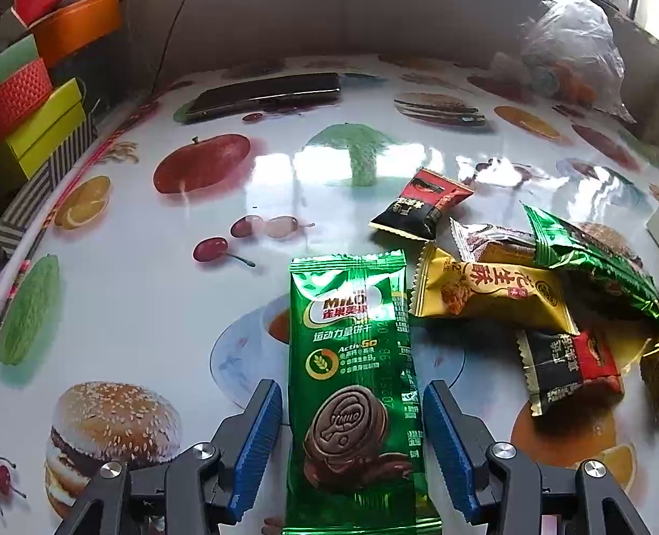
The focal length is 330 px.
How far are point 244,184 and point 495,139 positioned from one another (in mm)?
215

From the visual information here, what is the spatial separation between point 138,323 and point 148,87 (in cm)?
48.0

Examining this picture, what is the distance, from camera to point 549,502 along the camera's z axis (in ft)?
0.17

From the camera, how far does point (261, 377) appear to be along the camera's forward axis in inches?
5.05

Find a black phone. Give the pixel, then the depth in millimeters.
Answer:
(266, 95), 299 millimeters

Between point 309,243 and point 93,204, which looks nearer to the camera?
point 309,243

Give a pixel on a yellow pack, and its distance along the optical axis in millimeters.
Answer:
(490, 291), 126 millimeters

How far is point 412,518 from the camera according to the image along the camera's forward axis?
7.6 centimetres

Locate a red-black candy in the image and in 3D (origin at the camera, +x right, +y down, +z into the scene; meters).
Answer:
(571, 368), at (0.102, 0.040, 0.105)

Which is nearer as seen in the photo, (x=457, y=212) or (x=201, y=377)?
(x=201, y=377)

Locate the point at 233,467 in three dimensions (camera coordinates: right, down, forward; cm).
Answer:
(-2.5, 5.0, 6.9)

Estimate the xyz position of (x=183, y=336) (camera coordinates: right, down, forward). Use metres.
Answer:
(-0.070, 0.031, 0.142)

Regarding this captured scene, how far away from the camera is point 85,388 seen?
0.409 ft

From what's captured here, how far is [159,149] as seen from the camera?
0.27 m

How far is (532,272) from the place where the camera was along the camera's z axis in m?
0.13

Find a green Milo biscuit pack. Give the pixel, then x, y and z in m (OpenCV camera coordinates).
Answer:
(353, 390), at (0.008, 0.042, 0.105)

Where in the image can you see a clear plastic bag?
(571,63)

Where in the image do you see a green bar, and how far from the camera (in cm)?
(595, 263), 12.4 cm

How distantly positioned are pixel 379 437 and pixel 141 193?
9.30 inches

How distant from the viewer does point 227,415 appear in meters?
0.12

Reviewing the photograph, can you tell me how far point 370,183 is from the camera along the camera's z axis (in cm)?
20.5

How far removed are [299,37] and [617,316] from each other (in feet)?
1.74

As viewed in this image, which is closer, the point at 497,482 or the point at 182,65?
the point at 497,482
